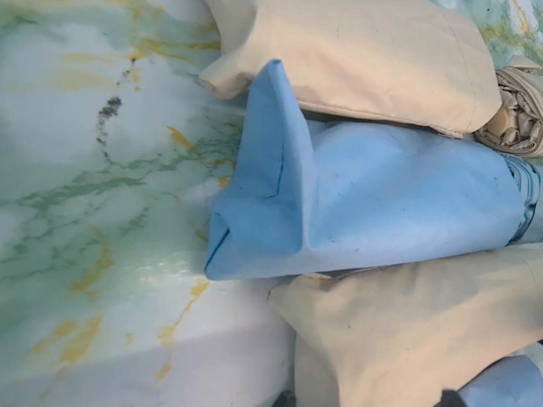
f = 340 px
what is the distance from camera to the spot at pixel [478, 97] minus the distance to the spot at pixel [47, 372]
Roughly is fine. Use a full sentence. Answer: Measured from the camera, the spot at pixel [478, 97] sits behind the spot at pixel [47, 372] by 4 cm.
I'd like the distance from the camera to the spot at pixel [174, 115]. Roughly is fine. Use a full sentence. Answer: The estimated depth of the spot at pixel [174, 115] from the camera is 14 cm.
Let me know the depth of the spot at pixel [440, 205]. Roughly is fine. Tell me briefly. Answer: The spot at pixel [440, 205] sits 13 cm from the camera.
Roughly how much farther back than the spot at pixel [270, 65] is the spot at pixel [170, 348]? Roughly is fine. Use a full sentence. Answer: The additional distance from the camera to the spot at pixel [170, 348], beyond the spot at pixel [270, 65], is 3 cm.
